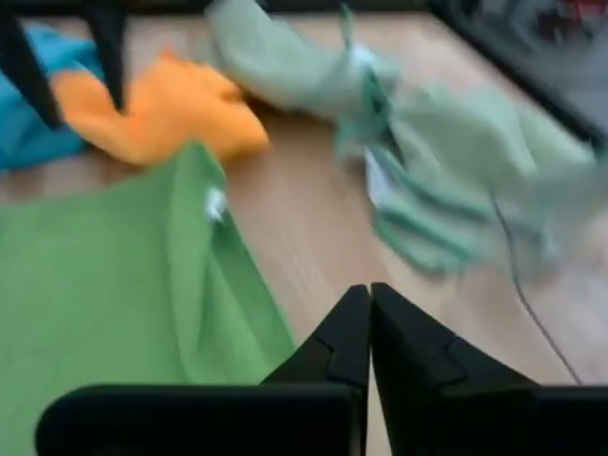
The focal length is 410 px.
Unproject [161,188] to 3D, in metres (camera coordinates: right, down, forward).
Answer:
(-0.109, -0.031, 0.322)

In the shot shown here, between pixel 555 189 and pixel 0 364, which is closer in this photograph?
pixel 0 364

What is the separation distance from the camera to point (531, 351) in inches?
10.56

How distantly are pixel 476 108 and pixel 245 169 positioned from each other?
21.3cm

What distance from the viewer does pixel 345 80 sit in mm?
364

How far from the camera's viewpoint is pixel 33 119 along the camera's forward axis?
344mm

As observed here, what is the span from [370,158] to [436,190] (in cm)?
6.2

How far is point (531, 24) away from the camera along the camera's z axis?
9.257ft

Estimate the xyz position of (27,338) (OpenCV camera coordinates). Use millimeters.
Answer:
(-162, 65, 249)

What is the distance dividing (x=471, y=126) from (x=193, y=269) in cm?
25.8

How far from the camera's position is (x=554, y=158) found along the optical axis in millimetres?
378

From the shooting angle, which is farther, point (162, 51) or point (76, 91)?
point (162, 51)

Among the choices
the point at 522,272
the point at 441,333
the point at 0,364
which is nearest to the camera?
the point at 441,333

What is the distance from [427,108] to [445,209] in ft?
0.328

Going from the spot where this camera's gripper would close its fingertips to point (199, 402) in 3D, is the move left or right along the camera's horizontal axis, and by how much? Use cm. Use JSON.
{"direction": "left", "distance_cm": 2.6}

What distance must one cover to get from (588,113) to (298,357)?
0.538 meters

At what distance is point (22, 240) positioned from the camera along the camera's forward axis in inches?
11.60

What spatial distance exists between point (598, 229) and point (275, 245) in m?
0.288

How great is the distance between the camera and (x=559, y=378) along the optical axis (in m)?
0.257

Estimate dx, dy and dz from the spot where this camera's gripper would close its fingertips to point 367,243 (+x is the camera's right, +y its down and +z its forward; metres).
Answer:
(0.034, -0.007, 0.212)

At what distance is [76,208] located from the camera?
1.036 feet

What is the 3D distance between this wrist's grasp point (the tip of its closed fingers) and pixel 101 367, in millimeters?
196

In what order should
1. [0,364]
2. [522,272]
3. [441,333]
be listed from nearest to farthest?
[441,333]
[0,364]
[522,272]

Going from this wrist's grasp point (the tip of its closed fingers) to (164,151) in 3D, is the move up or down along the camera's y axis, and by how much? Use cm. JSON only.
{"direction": "up", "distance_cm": 7.7}

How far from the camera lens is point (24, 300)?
0.868 ft

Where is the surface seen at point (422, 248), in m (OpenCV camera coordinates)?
(0.092, 0.016, 0.315)

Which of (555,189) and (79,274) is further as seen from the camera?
(555,189)
